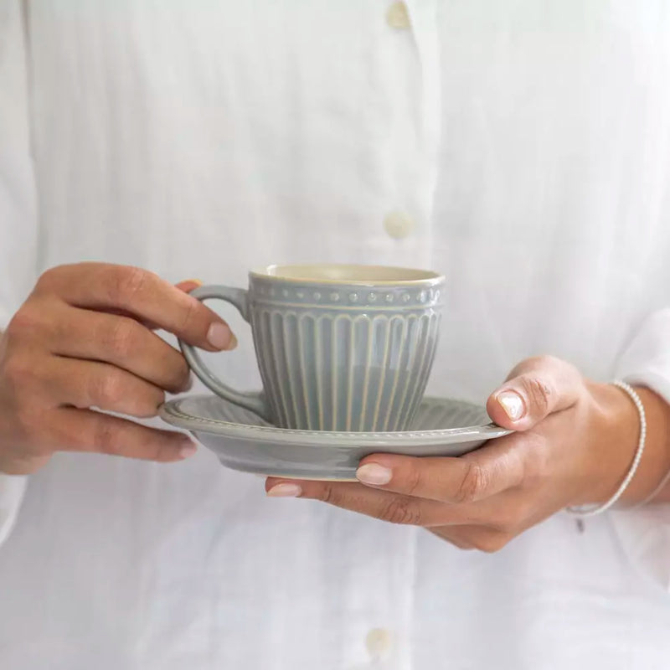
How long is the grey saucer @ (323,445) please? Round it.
approx. 14 centimetres
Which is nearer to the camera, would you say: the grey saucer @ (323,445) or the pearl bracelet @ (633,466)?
the grey saucer
